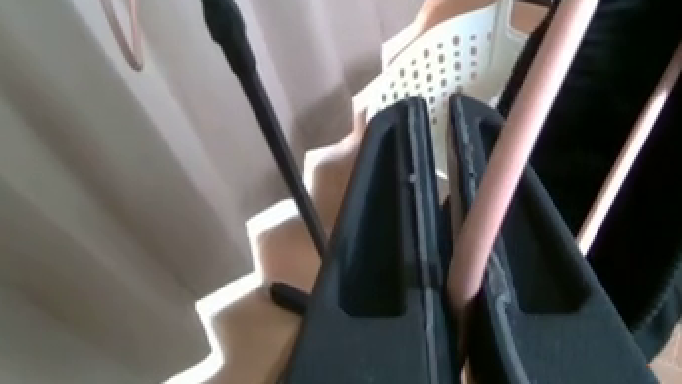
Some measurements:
1. Which is the far one, the point at (261, 180) or the point at (140, 275)?
The point at (261, 180).
2. How far apart are the point at (179, 144) and the point at (476, 18) in real space, point to point?
25.0 in.
3. Does the point at (88, 271) lie beyond 20 in of the camera? Return a boolean.
True
4. How far from the camera would you say the point at (179, 144) is?
41.1 in.
5. What's the distance to the point at (261, 2) from the camera position?
43.3 in.
6. How far from the camera would you say the point at (189, 233) is?
46.2 in.
7. Measure how far the point at (261, 180) and the point at (140, 275) are from each other.
12.6 in.
